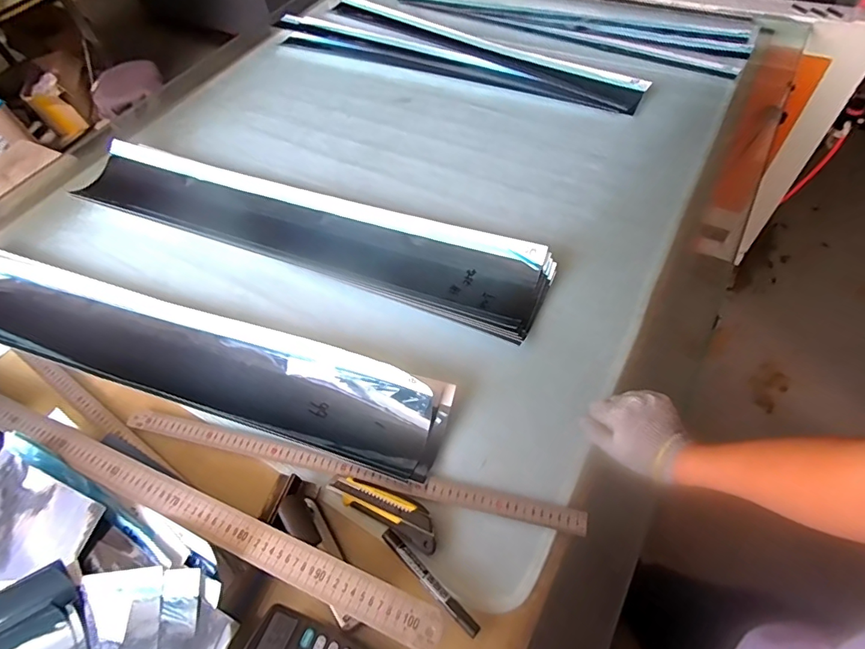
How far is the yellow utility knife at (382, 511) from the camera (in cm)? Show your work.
Opposite edges: (332, 482), (436, 546)
Physical size across the line of sight ≈ 14.4 cm
Size in pixels = √((436 − 332)² + (546 − 482)²) = 122 px
Focal length ≈ 470 px
Depth = focal length × physical size / size in pixels = 470 × 14.4 / 122 = 55.5 cm
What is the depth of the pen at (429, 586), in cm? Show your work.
Opposite edges: (385, 531), (477, 634)
Physical size across the line of sight ≈ 15.1 cm
Size in pixels = √((477 − 385)² + (634 − 531)²) = 138 px
Depth = focal length × physical size / size in pixels = 470 × 15.1 / 138 = 51.4 cm
